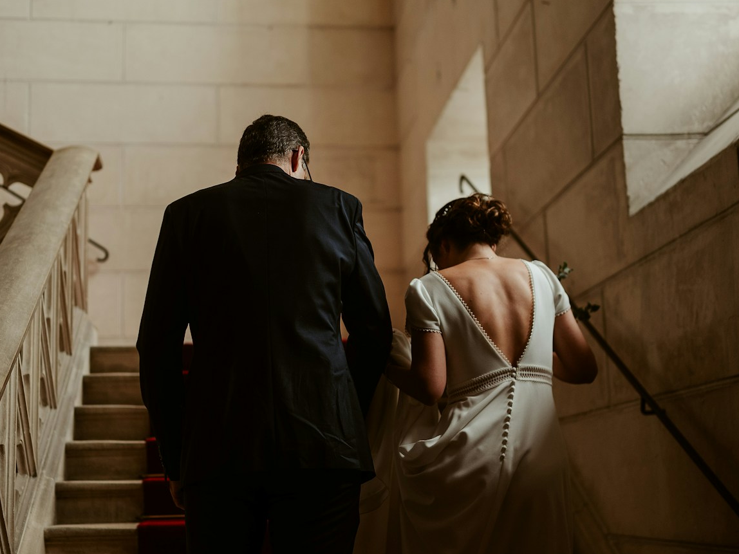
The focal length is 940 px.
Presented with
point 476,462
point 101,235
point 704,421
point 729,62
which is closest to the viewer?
point 476,462

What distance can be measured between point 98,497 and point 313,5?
528 cm

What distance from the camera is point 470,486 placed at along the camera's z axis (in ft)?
8.12

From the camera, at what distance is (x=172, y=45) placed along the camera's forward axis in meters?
7.83

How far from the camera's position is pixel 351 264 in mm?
2205

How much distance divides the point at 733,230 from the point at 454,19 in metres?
3.83

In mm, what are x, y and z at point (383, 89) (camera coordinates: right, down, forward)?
(118, -1614, 8098)

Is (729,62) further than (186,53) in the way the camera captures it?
No

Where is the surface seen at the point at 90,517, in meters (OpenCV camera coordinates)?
(-1.20, 1.04, 4.02)

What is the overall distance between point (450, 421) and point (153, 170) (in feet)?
18.4

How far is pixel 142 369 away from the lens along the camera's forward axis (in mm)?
2156

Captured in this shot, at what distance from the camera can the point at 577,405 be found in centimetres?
415

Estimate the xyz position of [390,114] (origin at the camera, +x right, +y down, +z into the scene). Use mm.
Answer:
(178, -1395, 8076)

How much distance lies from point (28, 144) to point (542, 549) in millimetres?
3763

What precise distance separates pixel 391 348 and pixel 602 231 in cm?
182

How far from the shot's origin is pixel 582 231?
13.5 feet

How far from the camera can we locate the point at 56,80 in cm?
765

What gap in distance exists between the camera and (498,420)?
2521 mm

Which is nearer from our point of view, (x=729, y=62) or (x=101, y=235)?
(x=729, y=62)

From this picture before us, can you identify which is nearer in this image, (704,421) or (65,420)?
(704,421)

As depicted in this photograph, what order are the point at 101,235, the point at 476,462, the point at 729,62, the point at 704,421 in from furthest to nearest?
the point at 101,235 > the point at 729,62 > the point at 704,421 > the point at 476,462

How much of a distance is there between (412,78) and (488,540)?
18.3ft

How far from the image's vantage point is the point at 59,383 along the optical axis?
443cm
